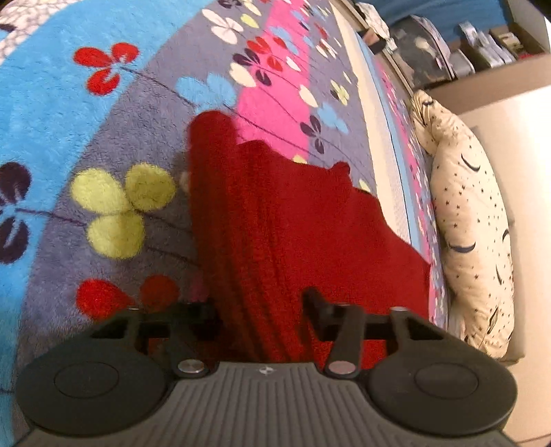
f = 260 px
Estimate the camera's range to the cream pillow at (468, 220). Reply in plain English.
Approximately 91.4 cm.

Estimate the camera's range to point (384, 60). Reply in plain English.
Approximately 160.1 cm.

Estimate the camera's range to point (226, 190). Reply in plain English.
Approximately 14.2 cm.

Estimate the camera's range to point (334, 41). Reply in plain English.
Approximately 61.2 cm.

